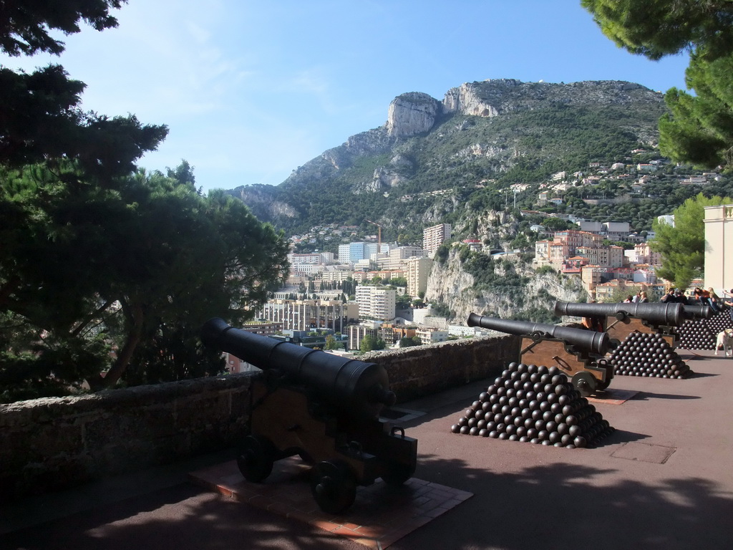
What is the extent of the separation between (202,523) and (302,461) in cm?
116

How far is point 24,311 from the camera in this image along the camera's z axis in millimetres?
6215

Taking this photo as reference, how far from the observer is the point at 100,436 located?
13.0 feet

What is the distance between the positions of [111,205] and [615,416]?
20.2 ft

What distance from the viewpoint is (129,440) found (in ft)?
13.5

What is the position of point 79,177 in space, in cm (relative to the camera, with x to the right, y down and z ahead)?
(-289, -98, 555)

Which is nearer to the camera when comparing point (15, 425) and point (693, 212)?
point (15, 425)

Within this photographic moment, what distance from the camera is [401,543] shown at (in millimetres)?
2988

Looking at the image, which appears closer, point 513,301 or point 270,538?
point 270,538

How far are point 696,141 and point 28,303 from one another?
31.7ft

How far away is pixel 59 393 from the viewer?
7.72 meters

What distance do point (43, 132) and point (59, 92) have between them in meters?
0.56

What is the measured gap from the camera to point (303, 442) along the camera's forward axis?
3.61 metres

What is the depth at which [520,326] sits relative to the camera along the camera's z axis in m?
7.50

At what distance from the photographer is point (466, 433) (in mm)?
5379

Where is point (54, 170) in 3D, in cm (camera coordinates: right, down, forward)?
(-331, -111, 586)

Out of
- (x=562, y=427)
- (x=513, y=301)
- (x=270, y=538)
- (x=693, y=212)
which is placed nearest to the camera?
(x=270, y=538)

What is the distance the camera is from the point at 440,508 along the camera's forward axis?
342 centimetres

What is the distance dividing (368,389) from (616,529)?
5.38 ft

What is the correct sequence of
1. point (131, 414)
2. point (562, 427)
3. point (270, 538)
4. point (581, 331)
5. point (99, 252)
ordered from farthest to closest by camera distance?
point (581, 331), point (99, 252), point (562, 427), point (131, 414), point (270, 538)

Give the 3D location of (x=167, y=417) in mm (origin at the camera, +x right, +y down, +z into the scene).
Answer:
(-1565, 1125, 4348)

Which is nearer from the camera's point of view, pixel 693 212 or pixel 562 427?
pixel 562 427

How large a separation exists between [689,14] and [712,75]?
76 centimetres
